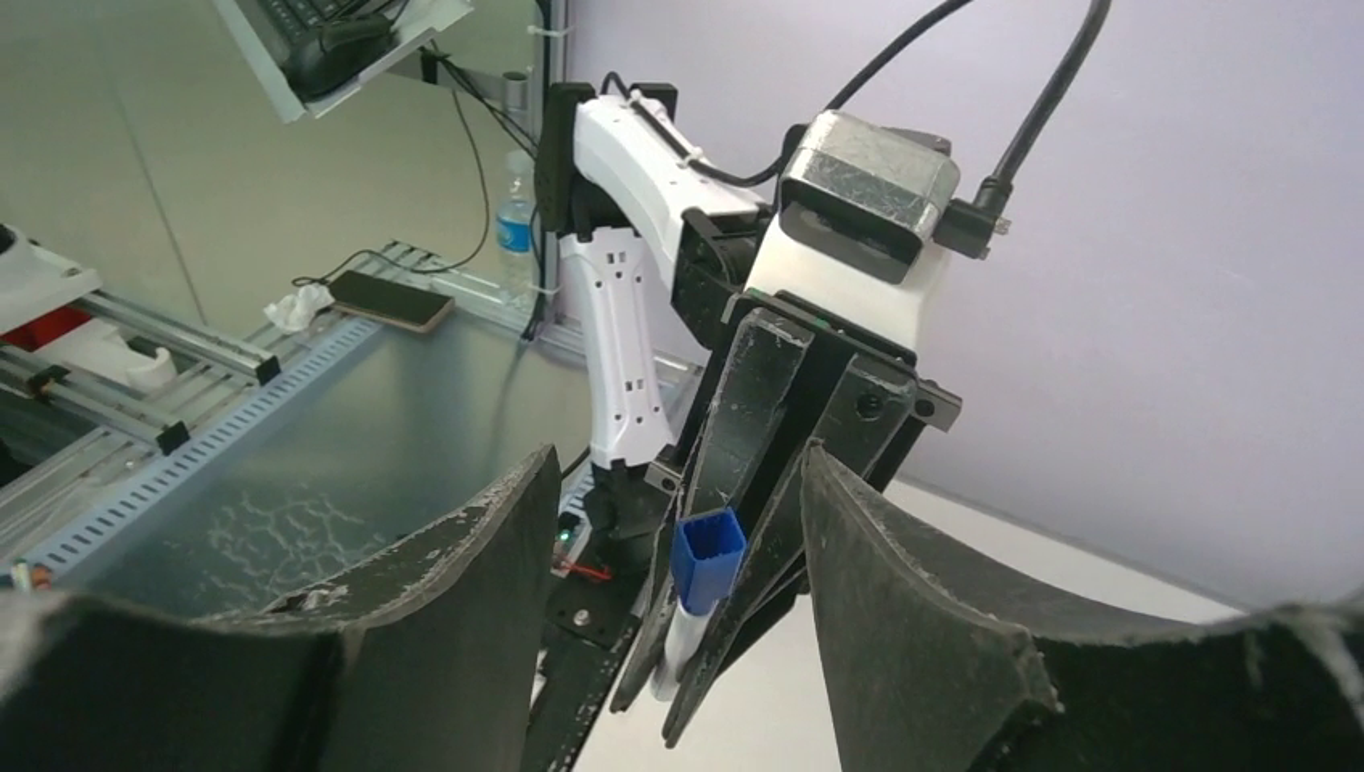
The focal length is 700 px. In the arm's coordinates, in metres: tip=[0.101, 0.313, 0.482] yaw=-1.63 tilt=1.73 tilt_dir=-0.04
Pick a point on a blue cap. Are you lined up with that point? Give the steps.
Blue cap: at (708, 542)
Going straight down, the gripper lands at: (646, 641)
Offset right in the picture ≈ 0.008 m
Offset up in the picture ≈ -0.007 m (as if seen from straight overhead; perspective puts the point's pixel above the landing spot)
Picture right, in the arm's axes = (cos(yaw), sin(yaw)) = (cos(-1.63), sin(-1.63)) = (-0.059, -0.998)
Picture up, in the arm's axes = (-sin(yaw), cos(yaw)) = (0.998, -0.059)
Move = offset right × picture right + offset up × picture up = 0.008 × (-0.059, -0.998) + (-0.007) × (0.998, -0.059) = (-0.007, -0.008) m
Goal = tip + move = (0.101, 0.313) + (-0.007, -0.008) = (0.094, 0.305) m
Length of the move = √((-0.007)² + (-0.008)²) = 0.011 m
Lined up (within 0.02 m)? 0.011 < 0.02, so yes
